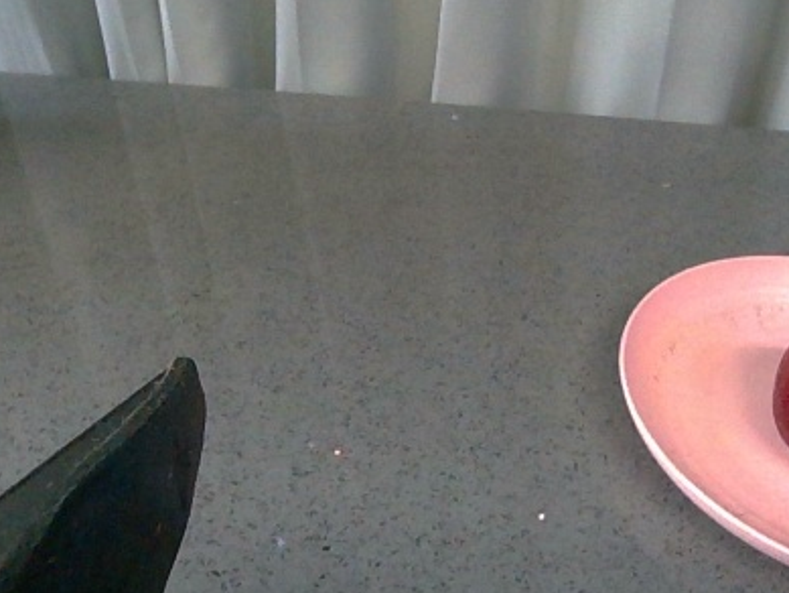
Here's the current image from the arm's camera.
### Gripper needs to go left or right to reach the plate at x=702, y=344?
right

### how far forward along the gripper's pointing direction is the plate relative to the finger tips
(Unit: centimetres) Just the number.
29.3

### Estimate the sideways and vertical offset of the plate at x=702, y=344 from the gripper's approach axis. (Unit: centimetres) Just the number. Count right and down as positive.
14.0, 22.5

